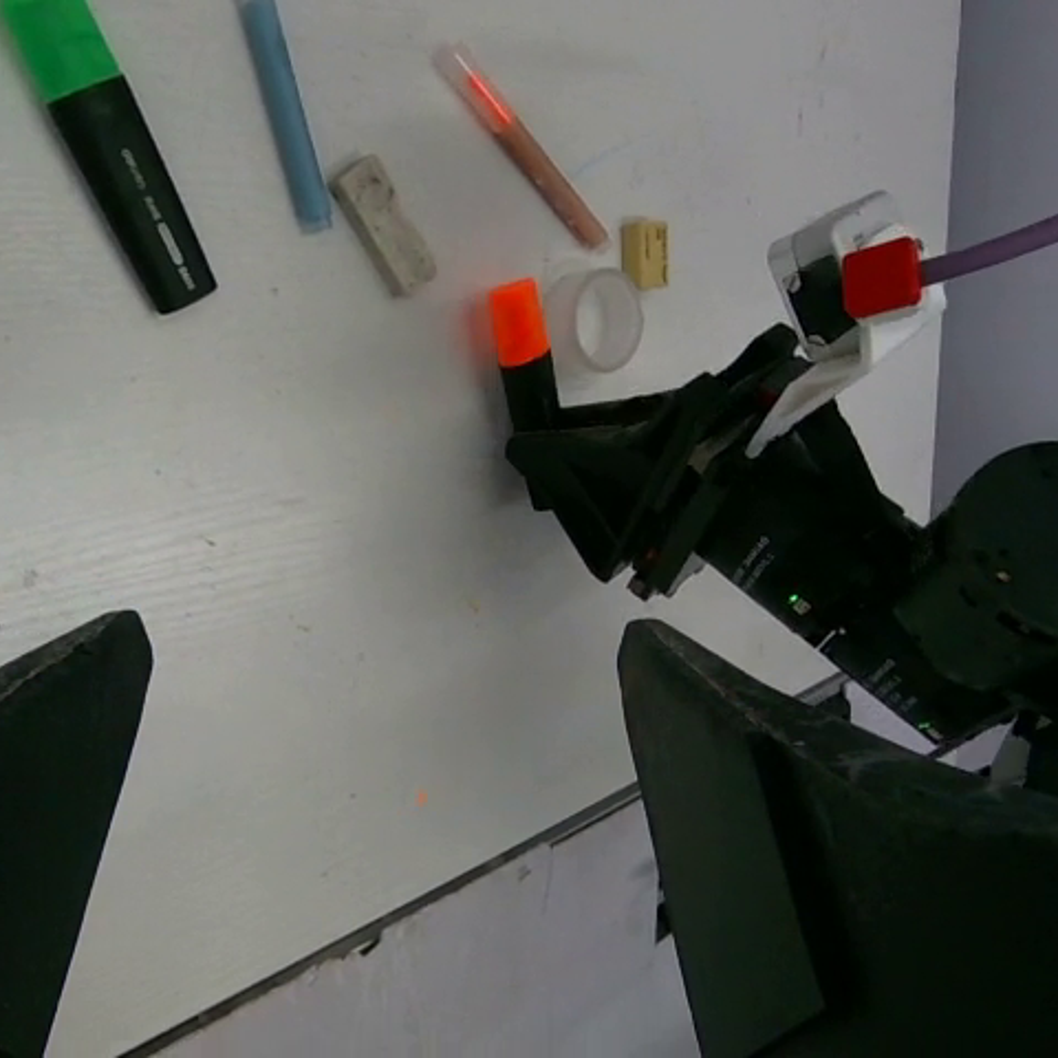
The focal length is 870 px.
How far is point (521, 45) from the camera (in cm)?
37.8
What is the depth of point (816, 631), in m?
0.306
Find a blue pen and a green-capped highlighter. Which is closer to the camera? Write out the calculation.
Blue pen: pixel (278, 82), depth ≈ 31.2 cm
Green-capped highlighter: pixel (91, 104), depth ≈ 27.0 cm
Comparison: 27.0 < 31.2
Closer: green-capped highlighter
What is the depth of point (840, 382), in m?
0.267
